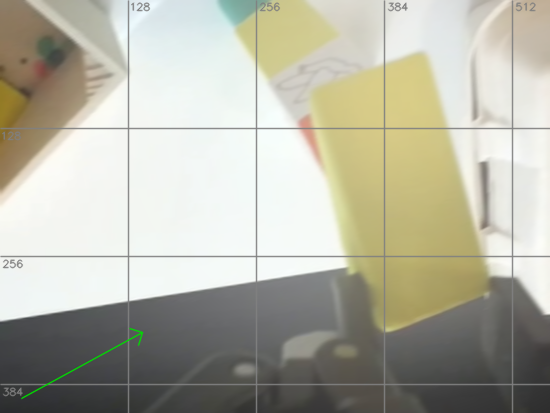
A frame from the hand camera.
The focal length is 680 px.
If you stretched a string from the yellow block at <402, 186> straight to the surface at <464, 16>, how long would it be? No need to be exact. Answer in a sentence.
My estimate is 10 inches.
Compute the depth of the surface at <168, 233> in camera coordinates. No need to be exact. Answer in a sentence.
I'd estimate 16 inches.
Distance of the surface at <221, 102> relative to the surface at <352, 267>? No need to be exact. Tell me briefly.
Around 9 inches, point to point.
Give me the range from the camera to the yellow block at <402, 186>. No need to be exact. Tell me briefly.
About 6 inches from the camera.
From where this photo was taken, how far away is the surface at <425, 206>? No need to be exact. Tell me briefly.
About 6 inches from the camera.
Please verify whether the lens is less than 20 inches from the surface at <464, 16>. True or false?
True
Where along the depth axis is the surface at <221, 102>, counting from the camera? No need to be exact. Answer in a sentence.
I'd say 15 inches.
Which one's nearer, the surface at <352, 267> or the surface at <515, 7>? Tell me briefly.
Looks like the surface at <352, 267>.
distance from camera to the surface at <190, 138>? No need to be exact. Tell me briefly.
15 inches from the camera.
